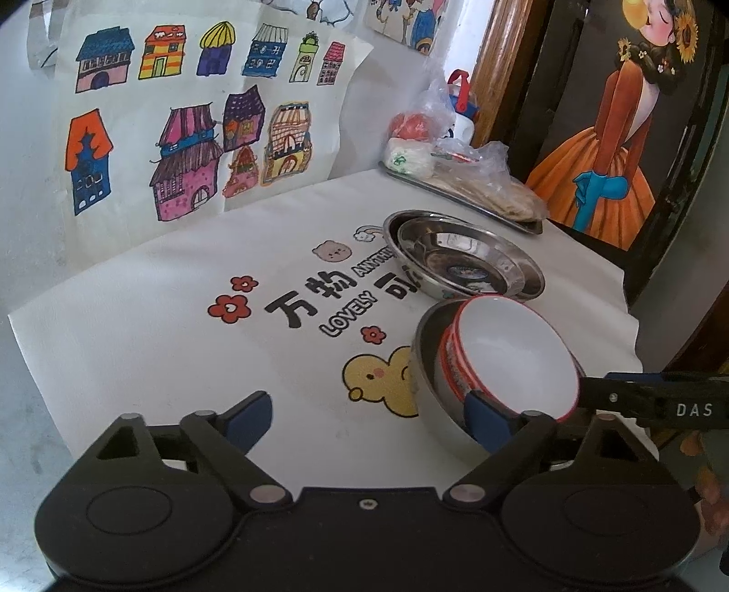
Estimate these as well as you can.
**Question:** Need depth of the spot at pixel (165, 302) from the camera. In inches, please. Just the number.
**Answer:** 8.7

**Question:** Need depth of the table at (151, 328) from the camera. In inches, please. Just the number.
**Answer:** 7.8

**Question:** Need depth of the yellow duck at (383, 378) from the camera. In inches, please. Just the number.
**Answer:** 8.7

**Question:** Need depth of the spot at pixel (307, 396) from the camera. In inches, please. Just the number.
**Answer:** 7.7

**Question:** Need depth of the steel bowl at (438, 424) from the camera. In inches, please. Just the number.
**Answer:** 6.0

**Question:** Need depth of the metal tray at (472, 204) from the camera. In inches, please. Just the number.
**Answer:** 20.0

